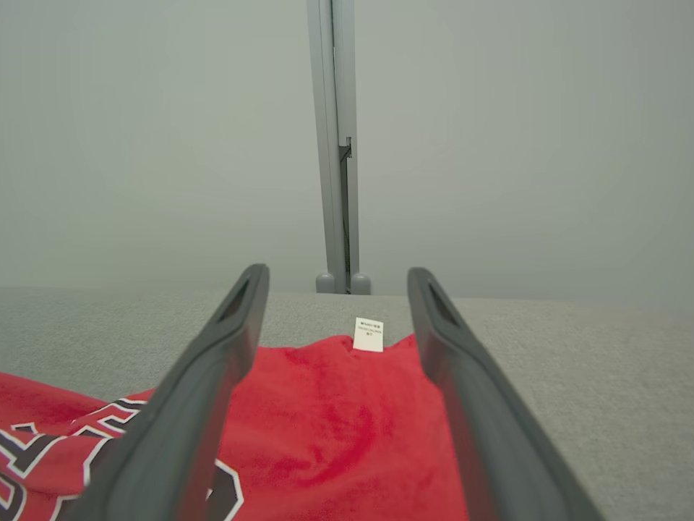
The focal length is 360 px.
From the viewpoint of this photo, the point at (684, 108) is 49.3 centimeters away.
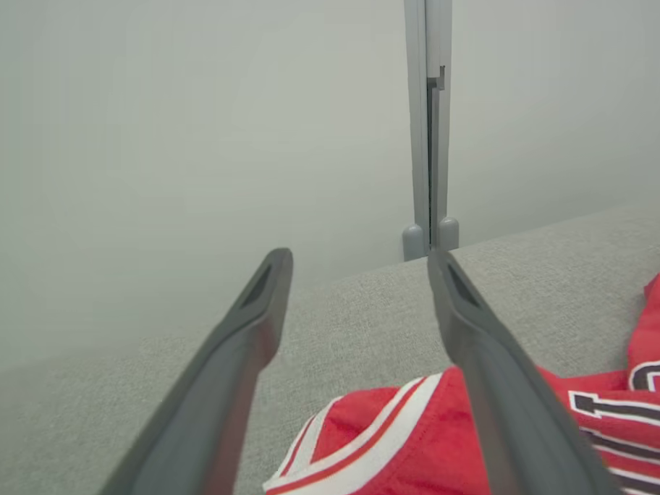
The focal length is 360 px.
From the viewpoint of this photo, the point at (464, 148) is 57.1 centimeters away.
